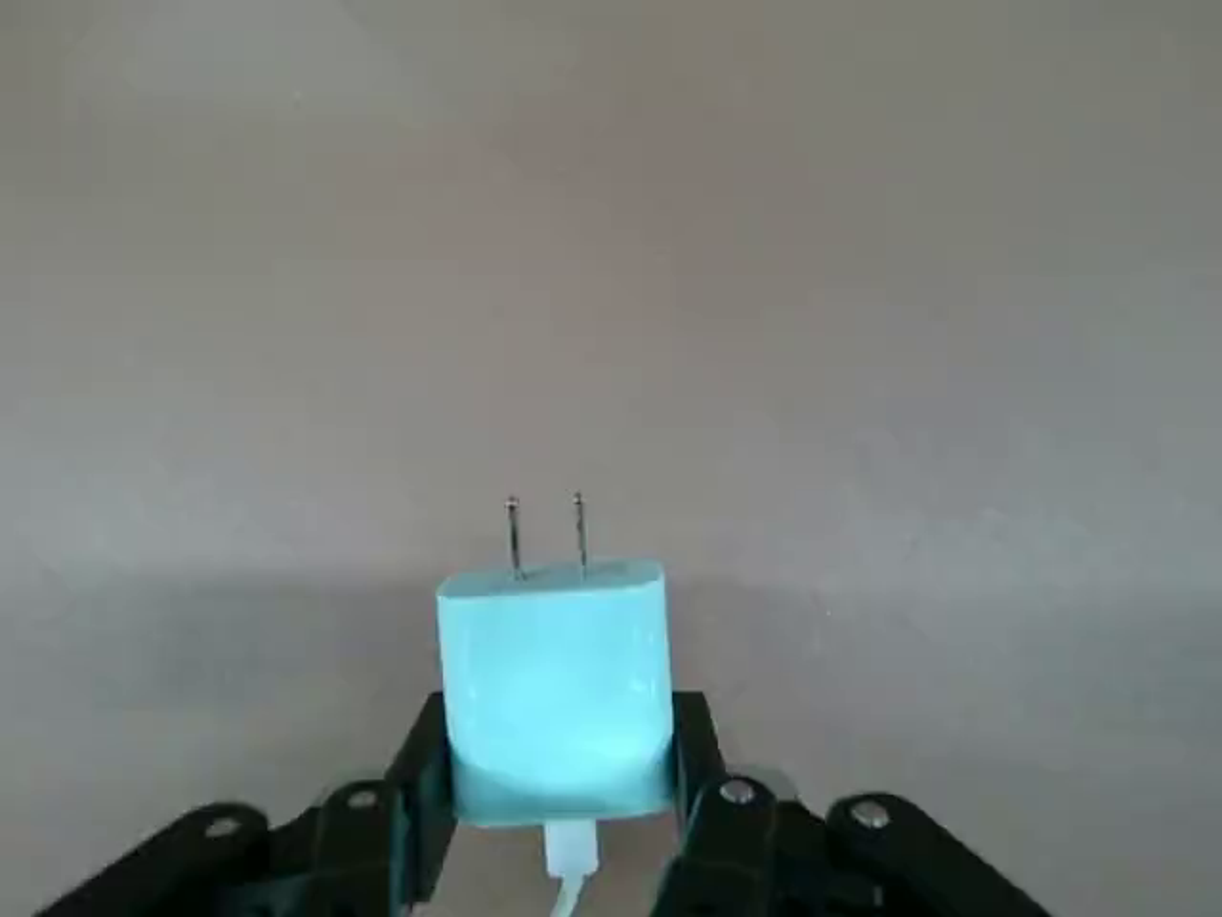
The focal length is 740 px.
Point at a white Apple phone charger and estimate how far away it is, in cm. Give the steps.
Pixel: (556, 658)
Endpoints: (445, 717), (671, 696)
Size in pixels = sqrt((671 - 445)^2 + (717 - 696)^2) = 227 px
Physical size ≈ 4.0 cm
Depth = focal length * physical size / size in pixels = 740 * 4.0 / 227 = 13.0 cm
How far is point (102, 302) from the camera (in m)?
0.218
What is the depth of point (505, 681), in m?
0.125
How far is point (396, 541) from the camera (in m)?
0.202
